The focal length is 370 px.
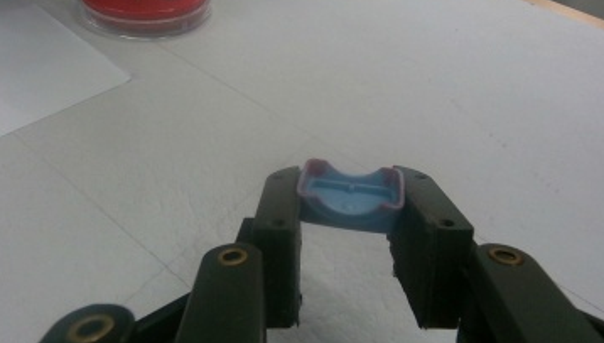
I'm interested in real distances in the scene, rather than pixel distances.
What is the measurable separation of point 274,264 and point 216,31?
0.691ft

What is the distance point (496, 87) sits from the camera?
0.781ft

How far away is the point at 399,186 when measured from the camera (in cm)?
8.2

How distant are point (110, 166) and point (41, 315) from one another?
2.48 inches

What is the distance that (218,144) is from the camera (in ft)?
0.573

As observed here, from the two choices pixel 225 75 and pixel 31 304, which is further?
pixel 225 75

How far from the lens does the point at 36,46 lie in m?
0.206

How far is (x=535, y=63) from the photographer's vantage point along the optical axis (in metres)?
0.266

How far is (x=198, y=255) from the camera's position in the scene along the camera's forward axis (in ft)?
0.448

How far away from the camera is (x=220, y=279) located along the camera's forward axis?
0.055m

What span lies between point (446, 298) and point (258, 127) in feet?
0.448

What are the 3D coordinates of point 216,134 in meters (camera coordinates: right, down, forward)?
(-0.041, -0.018, 0.179)

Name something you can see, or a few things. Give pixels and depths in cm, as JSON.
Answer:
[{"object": "red dish", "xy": [142, 2], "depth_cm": 22.3}]

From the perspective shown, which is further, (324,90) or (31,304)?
(324,90)

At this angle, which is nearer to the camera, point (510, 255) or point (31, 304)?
point (510, 255)

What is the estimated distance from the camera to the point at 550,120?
22.1 centimetres

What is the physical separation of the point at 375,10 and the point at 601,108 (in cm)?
17.2

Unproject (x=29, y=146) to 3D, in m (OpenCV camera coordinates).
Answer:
(-0.117, -0.011, 0.161)
